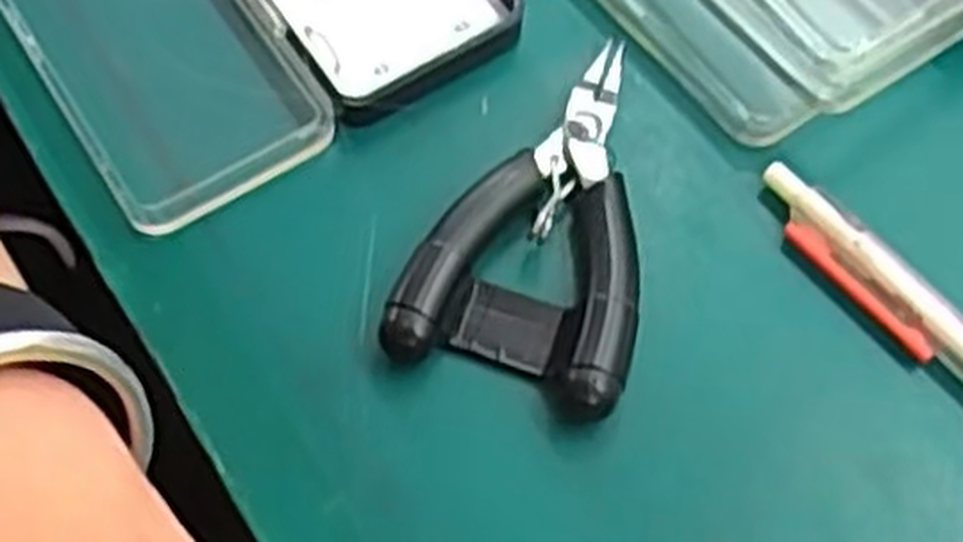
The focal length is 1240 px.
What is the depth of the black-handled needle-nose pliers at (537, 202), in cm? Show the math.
Opposite edges: (608, 41), (605, 419)
Real size across the view ≈ 8.7 cm
Size in the image = √((608 − 605)² + (419 − 41)²) = 378 px
Depth = focal length × real size / size in the image = 1240 × 8.7 / 378 = 28.5 cm
